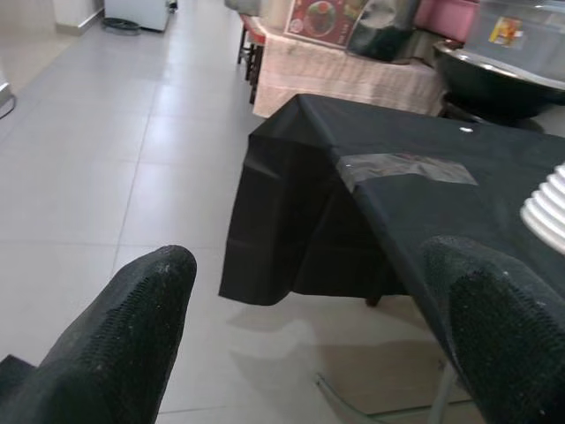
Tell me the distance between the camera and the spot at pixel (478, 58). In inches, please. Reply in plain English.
The depth of the spot at pixel (478, 58) is 34.3in.
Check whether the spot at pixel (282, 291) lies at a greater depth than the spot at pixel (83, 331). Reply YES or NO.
YES
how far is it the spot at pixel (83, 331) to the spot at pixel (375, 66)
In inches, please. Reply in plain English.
The spot at pixel (83, 331) and the spot at pixel (375, 66) are 41.8in apart.
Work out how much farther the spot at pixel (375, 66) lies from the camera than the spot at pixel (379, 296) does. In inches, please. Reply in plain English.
Along the optical axis, the spot at pixel (375, 66) is offset behind the spot at pixel (379, 296) by 6.2in.
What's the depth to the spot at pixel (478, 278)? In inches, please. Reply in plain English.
From the viewpoint of this photo, the spot at pixel (478, 278) is 3.0in away.
